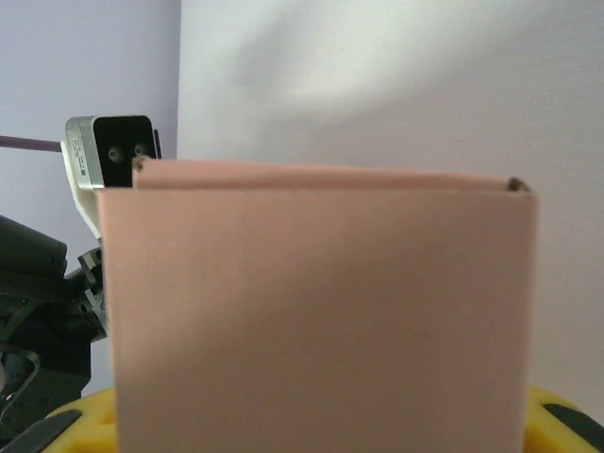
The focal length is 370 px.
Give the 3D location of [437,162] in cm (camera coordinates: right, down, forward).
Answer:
(5.1, -2.4, 14.1)

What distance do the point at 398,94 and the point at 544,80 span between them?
2.38 inches

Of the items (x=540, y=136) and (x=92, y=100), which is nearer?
(x=540, y=136)

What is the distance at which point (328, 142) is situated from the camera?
204 millimetres

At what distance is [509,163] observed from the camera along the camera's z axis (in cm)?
11.7

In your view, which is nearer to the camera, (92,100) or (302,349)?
(302,349)

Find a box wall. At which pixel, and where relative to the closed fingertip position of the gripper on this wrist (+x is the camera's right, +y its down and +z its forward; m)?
(316, 302), offset (0.001, -0.025, -0.044)

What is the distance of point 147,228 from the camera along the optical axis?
0.05 metres

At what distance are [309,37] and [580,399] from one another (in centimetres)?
21.4

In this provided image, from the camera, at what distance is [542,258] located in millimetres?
108

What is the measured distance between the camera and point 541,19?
10.8 cm

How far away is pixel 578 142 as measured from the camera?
0.327 ft

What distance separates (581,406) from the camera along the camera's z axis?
0.329 ft

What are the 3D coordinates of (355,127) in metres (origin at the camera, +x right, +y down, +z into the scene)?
(0.026, -0.049, 0.184)

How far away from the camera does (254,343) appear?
0.05 m

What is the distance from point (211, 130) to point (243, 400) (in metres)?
0.38

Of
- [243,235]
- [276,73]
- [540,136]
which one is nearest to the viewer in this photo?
[243,235]

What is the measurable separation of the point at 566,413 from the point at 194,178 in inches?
2.77
